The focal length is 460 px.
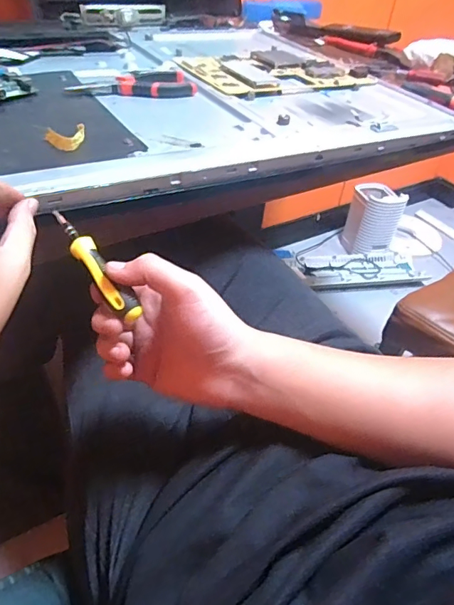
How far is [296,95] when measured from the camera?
0.634 m

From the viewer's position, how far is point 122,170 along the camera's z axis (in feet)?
1.310

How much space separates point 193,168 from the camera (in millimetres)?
418

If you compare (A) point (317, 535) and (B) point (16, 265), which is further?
(B) point (16, 265)

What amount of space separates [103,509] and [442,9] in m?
2.286

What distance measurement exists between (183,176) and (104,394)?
0.240 metres

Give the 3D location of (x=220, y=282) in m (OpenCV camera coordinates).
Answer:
(-0.007, -0.021, 0.492)

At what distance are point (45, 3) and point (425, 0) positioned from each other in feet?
5.830

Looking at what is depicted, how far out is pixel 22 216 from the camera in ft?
1.089

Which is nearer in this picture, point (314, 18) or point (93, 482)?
point (93, 482)

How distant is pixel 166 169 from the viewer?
0.410 m

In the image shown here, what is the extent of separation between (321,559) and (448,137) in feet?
1.743

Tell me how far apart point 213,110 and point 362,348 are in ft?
1.078

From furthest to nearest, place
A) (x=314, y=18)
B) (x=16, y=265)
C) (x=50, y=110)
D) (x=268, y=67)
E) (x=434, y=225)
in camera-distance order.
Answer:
(x=434, y=225) → (x=314, y=18) → (x=268, y=67) → (x=50, y=110) → (x=16, y=265)

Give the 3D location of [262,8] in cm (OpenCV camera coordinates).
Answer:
(7.9, -65.8, 101.9)

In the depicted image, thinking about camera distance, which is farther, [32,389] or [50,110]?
[32,389]

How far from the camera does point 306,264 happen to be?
151.4 centimetres

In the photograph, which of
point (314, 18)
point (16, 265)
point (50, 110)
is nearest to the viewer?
point (16, 265)

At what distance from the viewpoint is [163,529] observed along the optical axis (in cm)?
33.0

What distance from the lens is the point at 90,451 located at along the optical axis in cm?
42.9

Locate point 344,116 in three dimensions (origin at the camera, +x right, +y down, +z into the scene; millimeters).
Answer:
(149, -236, 578)

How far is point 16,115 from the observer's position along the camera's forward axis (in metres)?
0.483

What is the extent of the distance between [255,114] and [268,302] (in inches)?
9.23
